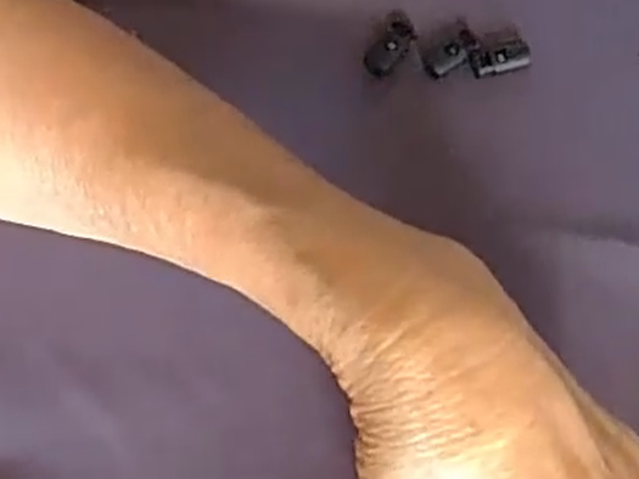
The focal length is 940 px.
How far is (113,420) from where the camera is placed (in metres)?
0.294

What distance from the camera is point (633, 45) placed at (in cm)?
33.5

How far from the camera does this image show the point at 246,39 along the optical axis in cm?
34.1

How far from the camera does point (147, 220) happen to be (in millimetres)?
247

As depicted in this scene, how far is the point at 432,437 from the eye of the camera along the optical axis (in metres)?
0.199

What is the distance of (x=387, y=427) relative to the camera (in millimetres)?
203

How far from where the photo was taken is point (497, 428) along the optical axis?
0.200 m

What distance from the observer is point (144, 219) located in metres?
0.248

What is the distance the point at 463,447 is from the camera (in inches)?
7.79
